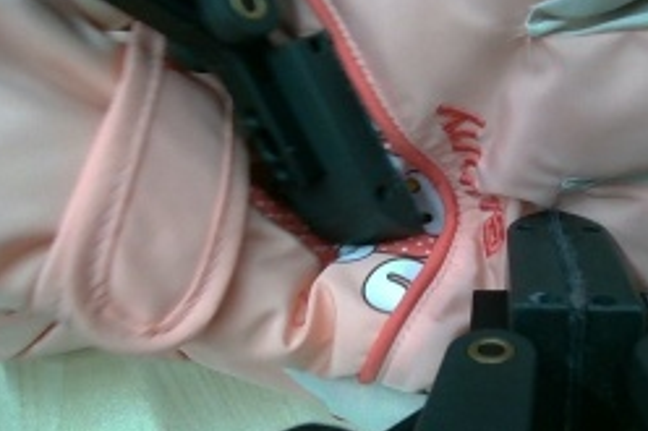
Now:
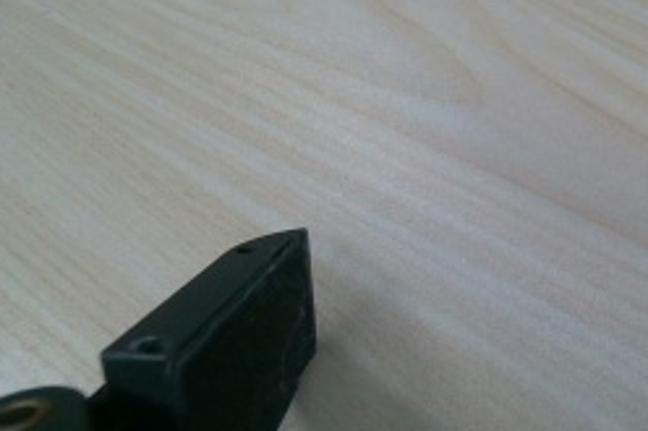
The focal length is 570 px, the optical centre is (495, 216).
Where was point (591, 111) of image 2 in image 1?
out of view
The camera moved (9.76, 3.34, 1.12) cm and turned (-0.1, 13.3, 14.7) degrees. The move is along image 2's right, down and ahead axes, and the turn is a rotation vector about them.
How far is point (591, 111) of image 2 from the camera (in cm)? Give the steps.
Same point in image 1: out of view, so can't triangulate
Depth by eye ≈ 12.7 cm
